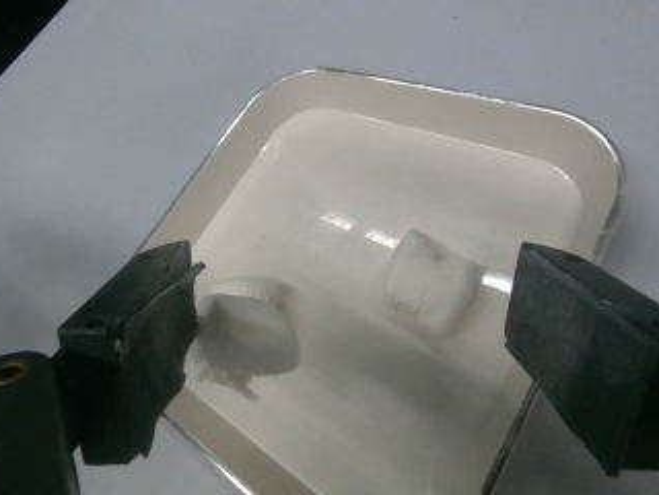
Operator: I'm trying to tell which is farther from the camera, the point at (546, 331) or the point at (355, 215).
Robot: the point at (355, 215)
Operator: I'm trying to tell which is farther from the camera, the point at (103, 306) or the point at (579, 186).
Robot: the point at (579, 186)
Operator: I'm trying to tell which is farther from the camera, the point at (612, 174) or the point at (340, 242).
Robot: the point at (340, 242)
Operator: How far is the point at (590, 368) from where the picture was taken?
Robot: ~7.6 centimetres
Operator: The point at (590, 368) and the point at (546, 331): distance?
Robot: ~1.2 centimetres
